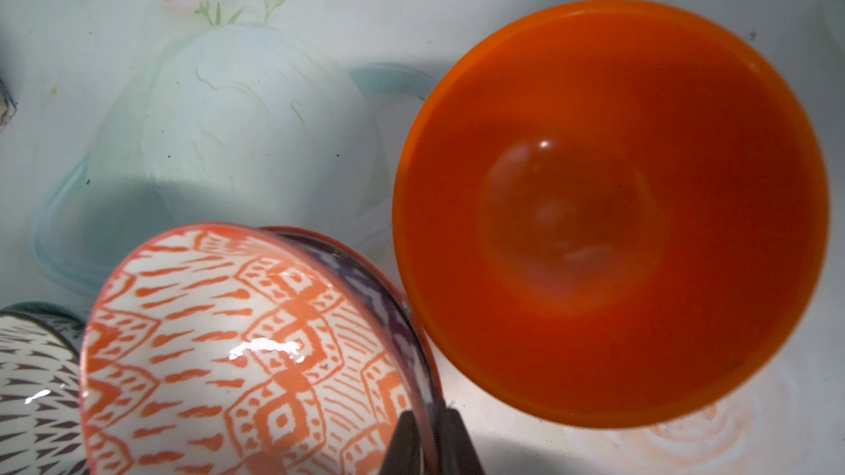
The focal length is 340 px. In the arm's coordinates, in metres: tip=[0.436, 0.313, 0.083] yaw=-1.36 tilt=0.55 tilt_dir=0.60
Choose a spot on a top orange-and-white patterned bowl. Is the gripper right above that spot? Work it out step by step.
Top orange-and-white patterned bowl: pixel (226, 366)
Spot straight below the gripper: (454, 350)
Offset right in the image ≈ -0.085 m
Offset up in the image ≈ 0.001 m
Image right, in the arm's axes = (cos(yaw), sin(yaw)) = (cos(-1.36), sin(-1.36)) = (0.209, -0.978)
Image up, in the arm's axes = (-sin(yaw), cos(yaw)) = (0.978, 0.209)
Move = offset right × image right + offset up × image up = -0.085 × (0.209, -0.978) + 0.001 × (0.978, 0.209) = (-0.017, 0.083) m
Goal = tip + move = (0.436, 0.313) + (-0.017, 0.083) = (0.419, 0.396) m
Distance to move = √((-0.017)² + 0.083²) = 0.085 m
Lined up (within 0.02 m)? 0.085 ≥ 0.02, so no
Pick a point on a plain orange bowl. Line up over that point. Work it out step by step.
Plain orange bowl: pixel (612, 210)
Spot straight below the gripper: (454, 350)
Offset right in the image ≈ 0.064 m
Offset up in the image ≈ 0.061 m
Image right, in the arm's axes = (cos(yaw), sin(yaw)) = (cos(-1.36), sin(-1.36)) = (0.209, -0.978)
Image up, in the arm's axes = (-sin(yaw), cos(yaw)) = (0.978, 0.209)
Move = offset right × image right + offset up × image up = 0.064 × (0.209, -0.978) + 0.061 × (0.978, 0.209) = (0.073, -0.050) m
Goal = tip + move = (0.436, 0.313) + (0.073, -0.050) = (0.509, 0.263) m
Distance to move = √(0.073² + (-0.050)²) = 0.088 m
Lined up to begin with (within 0.02 m)? 0.088 ≥ 0.02, so no
